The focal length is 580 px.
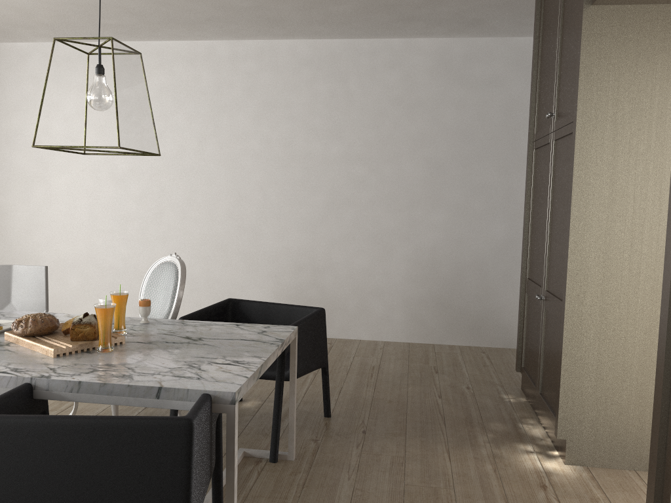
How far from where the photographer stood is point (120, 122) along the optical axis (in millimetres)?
1887

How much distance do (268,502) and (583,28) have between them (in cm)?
224

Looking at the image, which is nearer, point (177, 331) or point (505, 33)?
point (177, 331)

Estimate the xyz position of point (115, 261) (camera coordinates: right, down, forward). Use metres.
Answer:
(-1.87, 0.09, 4.93)

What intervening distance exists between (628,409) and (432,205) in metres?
2.36

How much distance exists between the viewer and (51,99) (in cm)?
489

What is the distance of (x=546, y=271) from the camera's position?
2.93 meters

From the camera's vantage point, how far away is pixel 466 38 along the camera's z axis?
4402 mm

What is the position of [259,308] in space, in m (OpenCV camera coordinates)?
(-0.39, 0.29, 2.98)

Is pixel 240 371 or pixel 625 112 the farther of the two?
pixel 625 112

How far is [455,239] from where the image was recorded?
14.9 feet

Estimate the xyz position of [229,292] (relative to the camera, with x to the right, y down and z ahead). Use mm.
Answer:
(-884, 340, 4822)

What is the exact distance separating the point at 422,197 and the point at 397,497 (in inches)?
108

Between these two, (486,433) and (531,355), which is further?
(531,355)

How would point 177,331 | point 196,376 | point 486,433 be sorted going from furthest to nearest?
point 486,433 > point 177,331 > point 196,376

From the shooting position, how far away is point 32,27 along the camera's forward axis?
174 inches

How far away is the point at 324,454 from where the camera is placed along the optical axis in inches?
101

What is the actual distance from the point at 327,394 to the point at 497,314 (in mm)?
2064

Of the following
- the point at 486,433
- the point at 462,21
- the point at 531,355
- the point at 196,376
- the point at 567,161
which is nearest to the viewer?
the point at 196,376

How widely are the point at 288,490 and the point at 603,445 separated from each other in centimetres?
136

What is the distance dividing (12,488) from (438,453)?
5.83 ft

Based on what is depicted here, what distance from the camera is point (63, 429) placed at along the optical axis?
137cm

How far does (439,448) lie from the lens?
2.66m
